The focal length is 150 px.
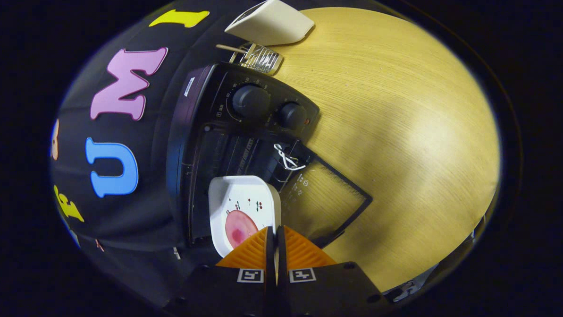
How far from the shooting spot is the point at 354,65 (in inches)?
7.73

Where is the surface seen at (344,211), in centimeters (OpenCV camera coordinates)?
(10.0, 9.5, 21.6)

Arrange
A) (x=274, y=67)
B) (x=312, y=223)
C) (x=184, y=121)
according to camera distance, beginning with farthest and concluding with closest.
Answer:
(x=274, y=67) → (x=312, y=223) → (x=184, y=121)

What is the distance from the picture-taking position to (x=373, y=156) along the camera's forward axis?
191 mm

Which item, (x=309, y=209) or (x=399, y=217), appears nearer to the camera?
(x=399, y=217)

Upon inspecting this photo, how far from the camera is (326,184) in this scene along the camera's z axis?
23.7 centimetres

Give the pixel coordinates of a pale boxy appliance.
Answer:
(269, 21)

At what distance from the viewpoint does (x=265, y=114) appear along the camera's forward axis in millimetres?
167

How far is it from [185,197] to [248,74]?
175 millimetres

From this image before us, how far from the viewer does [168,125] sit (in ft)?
1.719

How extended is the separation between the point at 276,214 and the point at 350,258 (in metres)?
0.202

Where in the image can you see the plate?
(236,198)

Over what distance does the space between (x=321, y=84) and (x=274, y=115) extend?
140mm

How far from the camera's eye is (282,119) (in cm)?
17.9

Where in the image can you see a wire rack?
[282, 179]

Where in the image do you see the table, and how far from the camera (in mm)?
(396,131), 167 mm

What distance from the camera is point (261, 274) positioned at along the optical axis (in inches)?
2.27

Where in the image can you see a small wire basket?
[259,59]

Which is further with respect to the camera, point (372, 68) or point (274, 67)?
point (274, 67)

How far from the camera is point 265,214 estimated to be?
15.8 centimetres

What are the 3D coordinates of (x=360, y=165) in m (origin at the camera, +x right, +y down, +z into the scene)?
(0.115, 0.010, 0.205)

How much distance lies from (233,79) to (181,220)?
0.719ft
